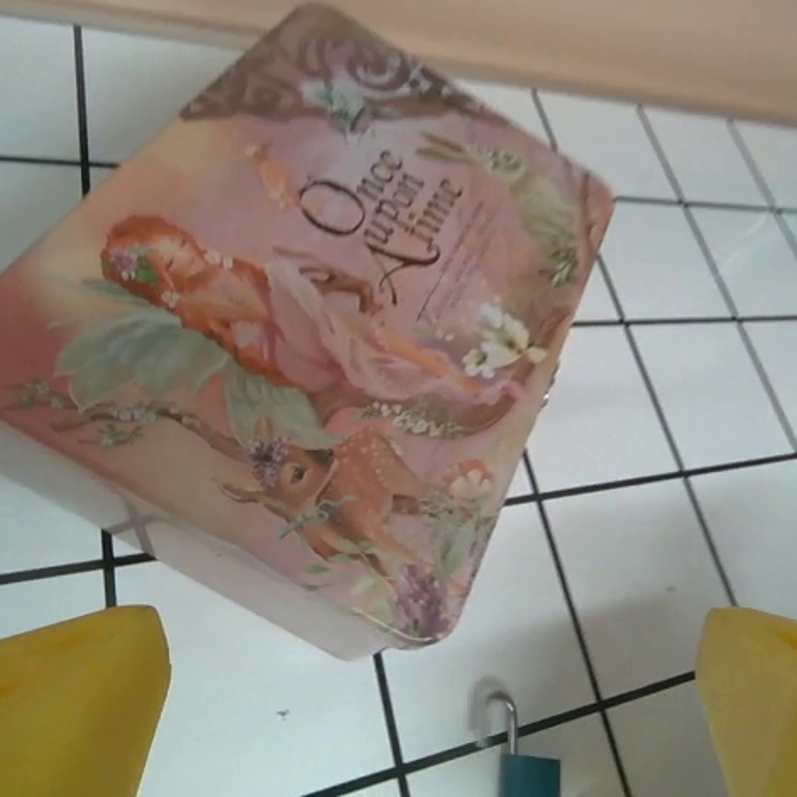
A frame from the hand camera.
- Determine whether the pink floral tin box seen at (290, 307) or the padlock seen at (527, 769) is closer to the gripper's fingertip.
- The pink floral tin box
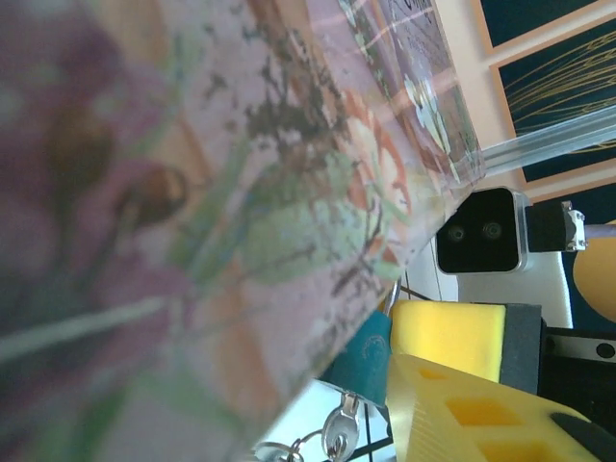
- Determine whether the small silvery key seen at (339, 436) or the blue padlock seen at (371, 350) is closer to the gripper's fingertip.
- The blue padlock
